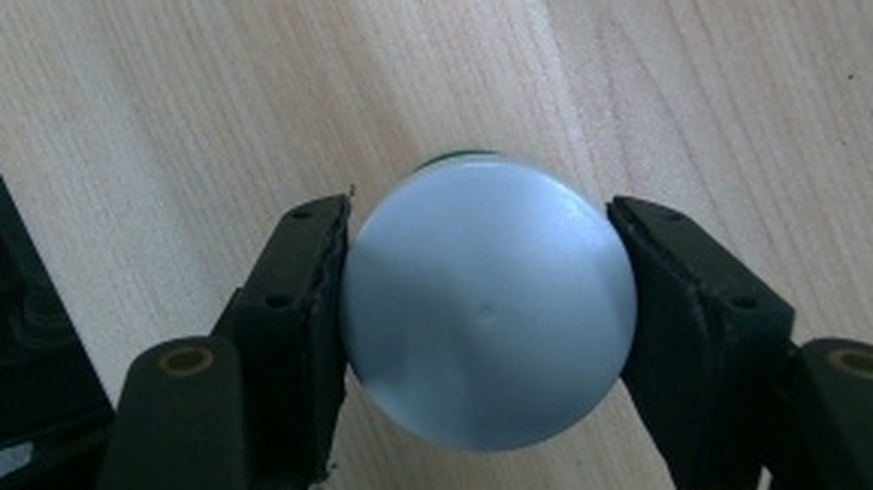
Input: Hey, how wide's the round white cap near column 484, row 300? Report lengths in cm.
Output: 3.7 cm or so.
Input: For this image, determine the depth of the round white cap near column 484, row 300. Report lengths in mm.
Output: 81 mm, roughly.
